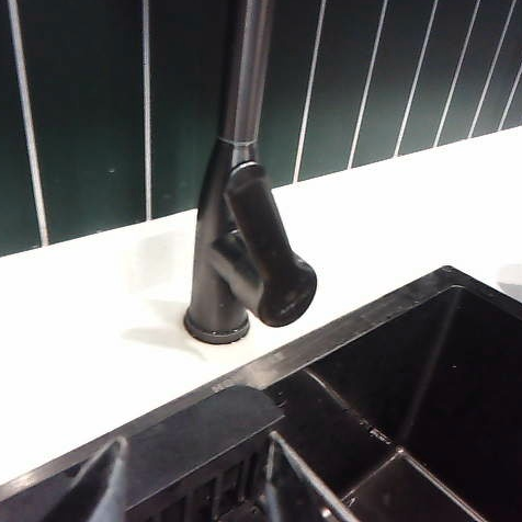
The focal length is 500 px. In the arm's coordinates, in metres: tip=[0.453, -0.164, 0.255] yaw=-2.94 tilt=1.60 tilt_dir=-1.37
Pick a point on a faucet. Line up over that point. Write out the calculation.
Faucet: pixel (248, 269)
Where the gripper would land: below the picture
Offset right in the picture ≈ 0.009 m
Offset up in the picture ≈ 0.184 m
Picture right, in the arm's axes = (cos(yaw), sin(yaw)) = (cos(-2.94), sin(-2.94)) = (-0.980, -0.200)
Picture up, in the arm's axes = (-sin(yaw), cos(yaw)) = (0.200, -0.980)
Move = offset right * picture right + offset up * picture up = 0.009 * (-0.980, -0.200) + 0.184 * (0.200, -0.980) = (0.028, -0.182) m
New position = tip + move = (0.453, -0.164) + (0.028, -0.182) = (0.481, -0.346) m
Distance to move = sqrt(0.028^2 + (-0.182)^2) = 0.184 m
Lined up already (within 0.02 m)? 0.184 >= 0.02, so no
